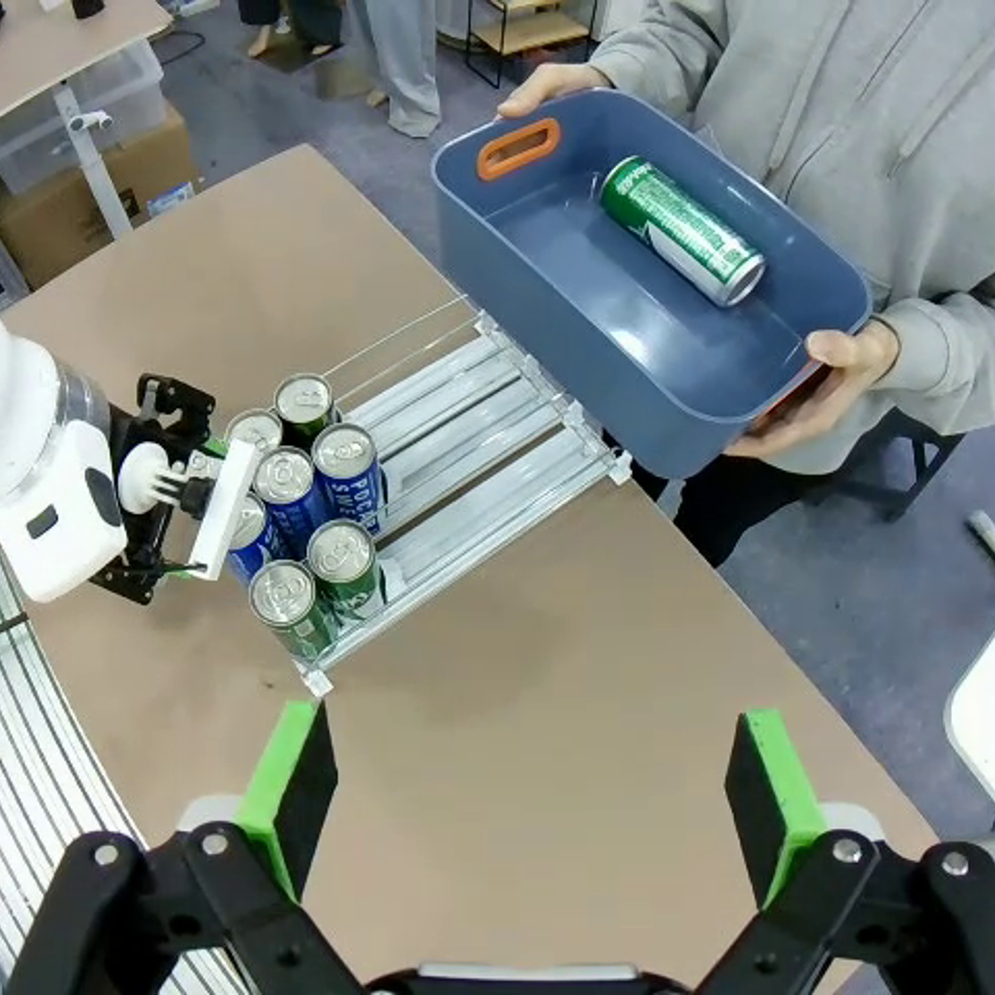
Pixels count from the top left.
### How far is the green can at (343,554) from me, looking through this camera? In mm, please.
556

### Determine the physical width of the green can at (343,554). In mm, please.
48

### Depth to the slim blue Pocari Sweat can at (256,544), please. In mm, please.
565

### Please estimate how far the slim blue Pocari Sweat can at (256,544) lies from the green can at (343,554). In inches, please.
3.0

